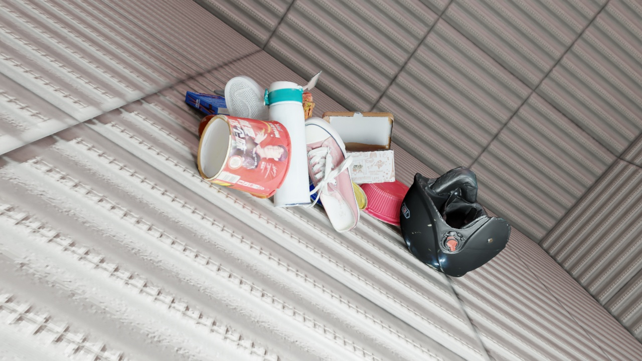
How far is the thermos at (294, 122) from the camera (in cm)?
82.7
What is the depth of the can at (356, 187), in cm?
100.8
